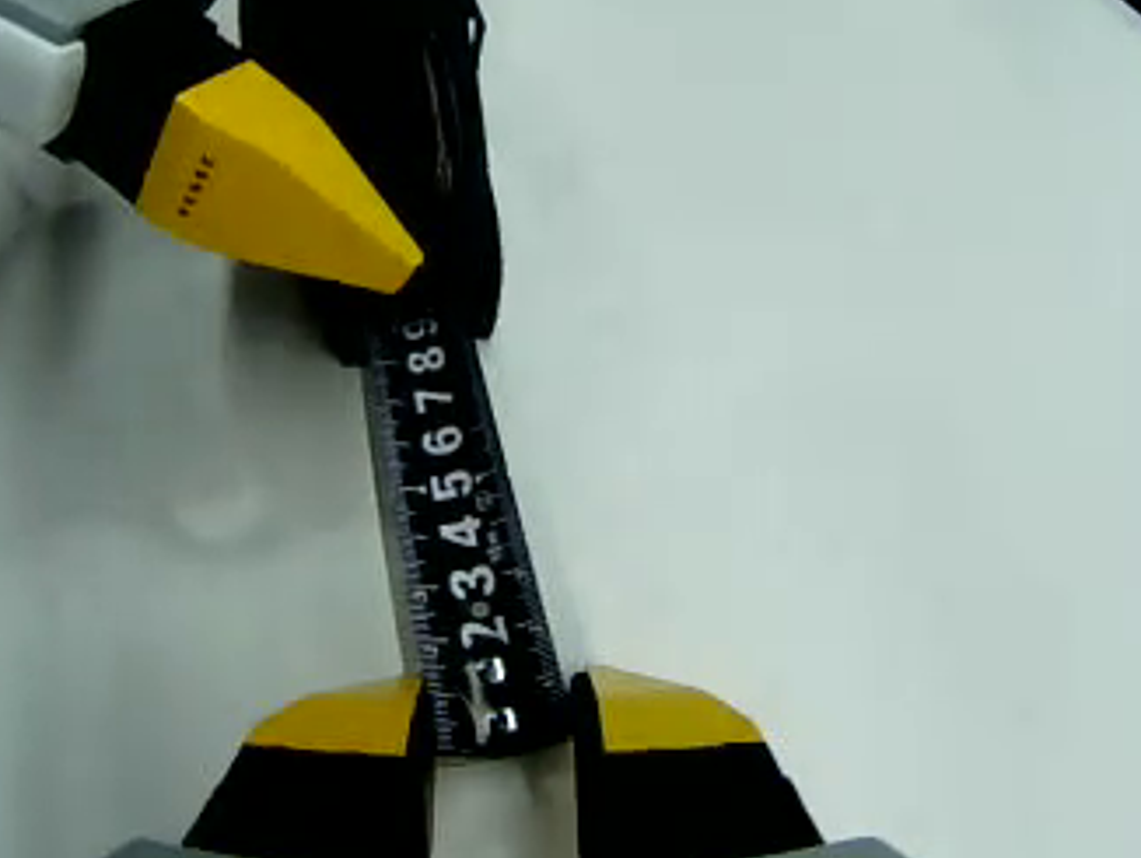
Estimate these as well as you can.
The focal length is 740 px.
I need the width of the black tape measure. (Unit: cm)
2.4 cm
